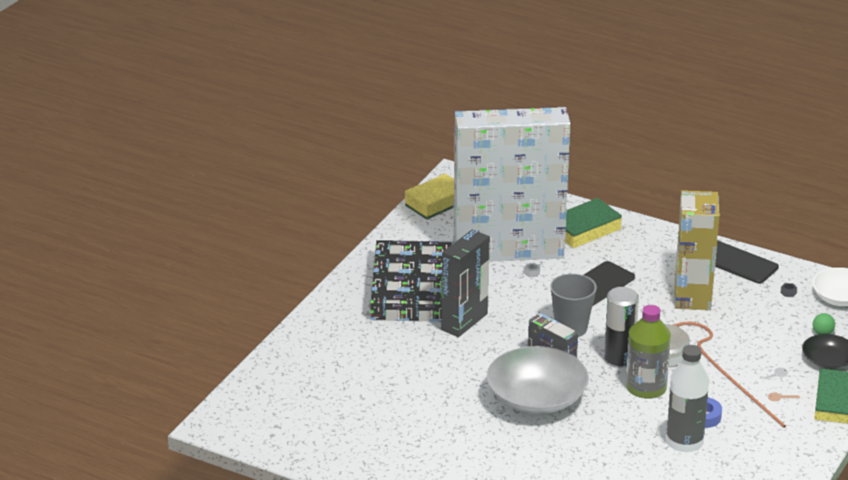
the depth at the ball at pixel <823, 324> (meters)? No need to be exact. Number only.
4.2
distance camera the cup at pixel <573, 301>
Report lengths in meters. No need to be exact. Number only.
4.2
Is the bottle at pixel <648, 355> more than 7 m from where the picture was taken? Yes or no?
No
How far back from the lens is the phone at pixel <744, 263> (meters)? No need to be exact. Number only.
4.4
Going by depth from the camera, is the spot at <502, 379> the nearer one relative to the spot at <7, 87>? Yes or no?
Yes
